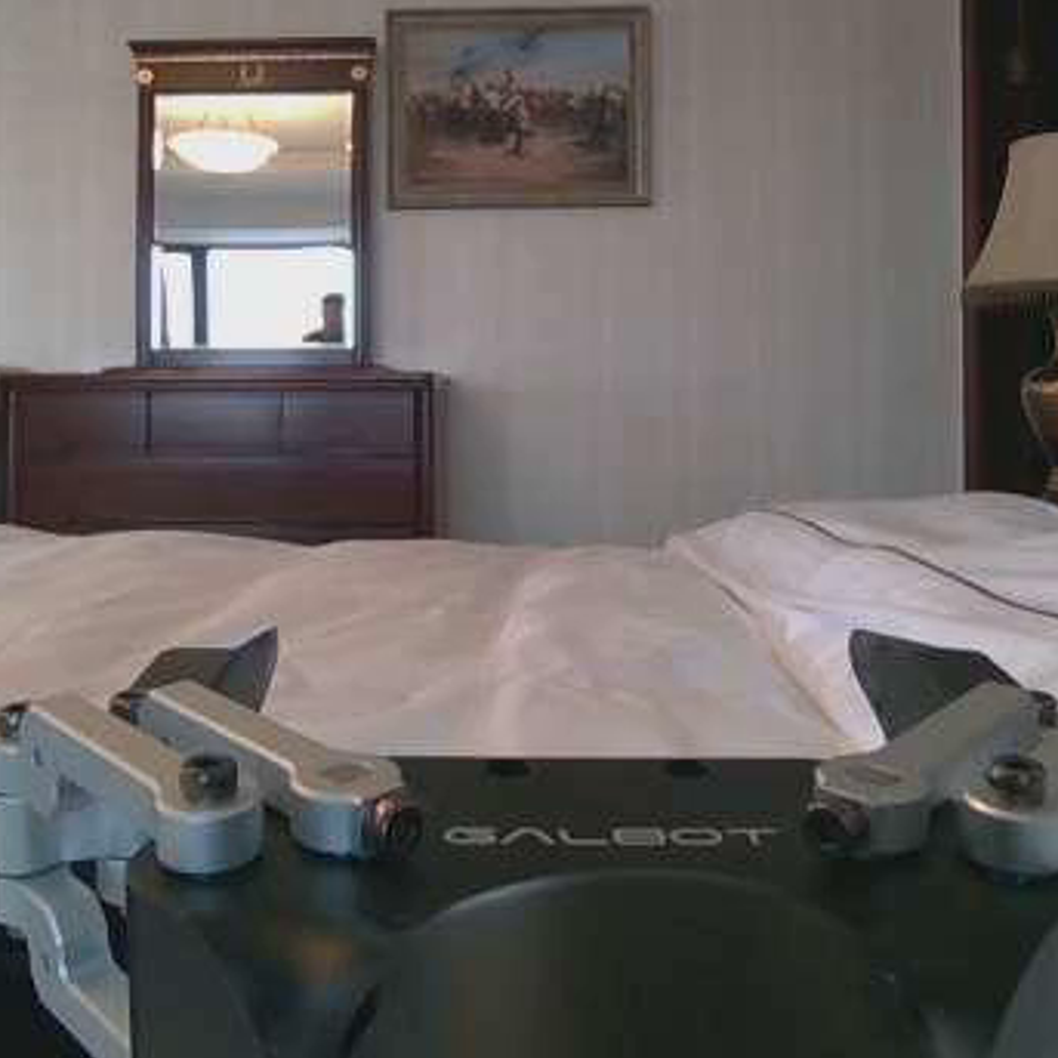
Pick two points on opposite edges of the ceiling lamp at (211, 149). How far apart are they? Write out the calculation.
True size ≈ 31.2 cm
Endpoints: (171, 149), (276, 149)
Size in pixels = 276 − 171 = 105 px
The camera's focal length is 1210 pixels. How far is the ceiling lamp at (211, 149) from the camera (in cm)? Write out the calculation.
Depth = focal length × true size ÷ size in pixels = 1210 × 31.2 ÷ 105 = 359.5 cm
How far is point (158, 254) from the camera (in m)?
3.571
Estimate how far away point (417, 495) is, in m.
3.114
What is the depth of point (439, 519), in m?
3.407
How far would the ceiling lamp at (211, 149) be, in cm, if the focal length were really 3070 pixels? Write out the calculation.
Depth = focal length × true size ÷ size in pixels = 3070 × 31.2 ÷ 105 = 912.2 cm
